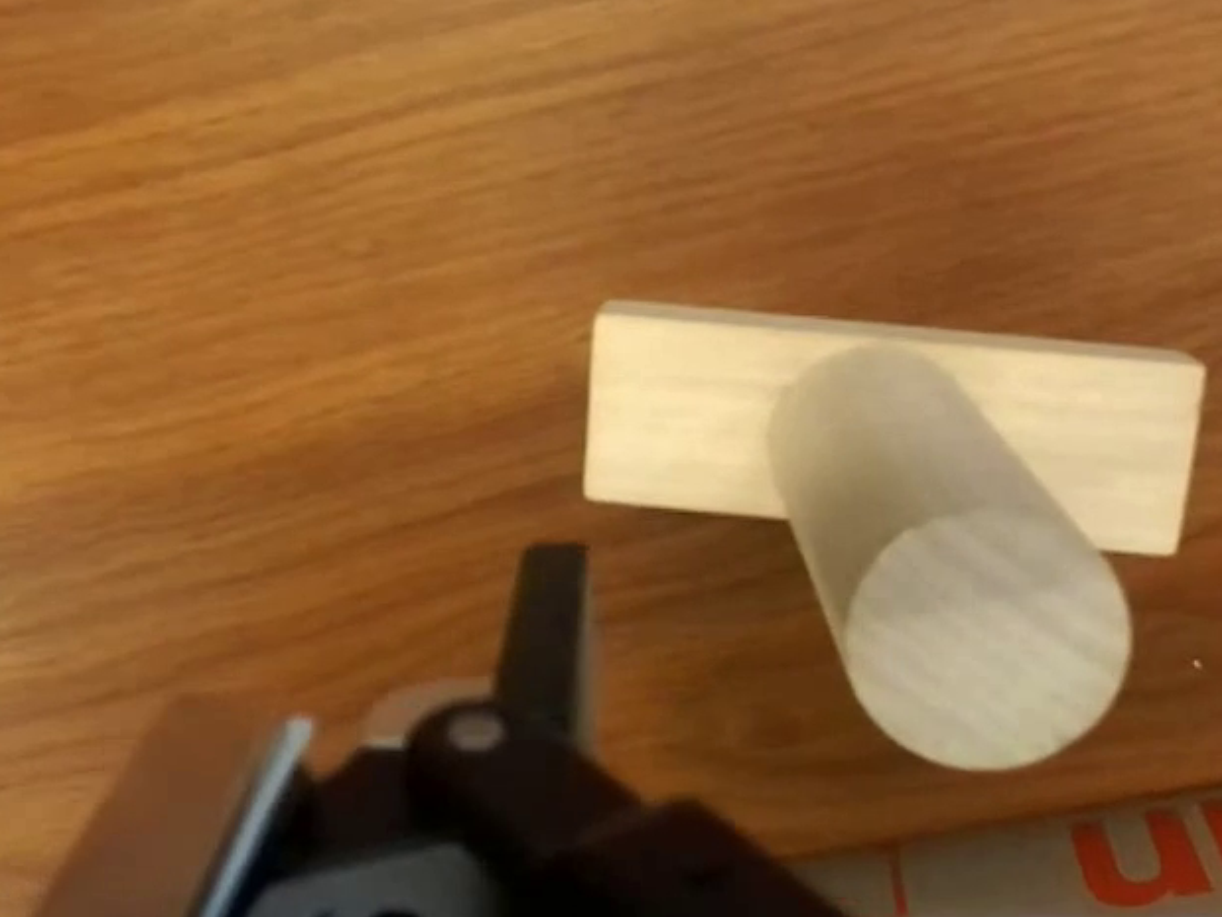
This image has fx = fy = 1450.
Ignore everything else; how wide is the oblong block @ (970, 594), in cm? Answer in JSON.

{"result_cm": 3.0}

Of the wooden block @ (1092, 407) and the oblong block @ (970, 594), which sits deeper in the scene? Answer in JSON.

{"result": "wooden block"}

How far would I have to move to get from the oblong block @ (970, 594) to the wooden block @ (1092, 407) in a straight line, in cm? Answer in JSON.

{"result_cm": 6.4}

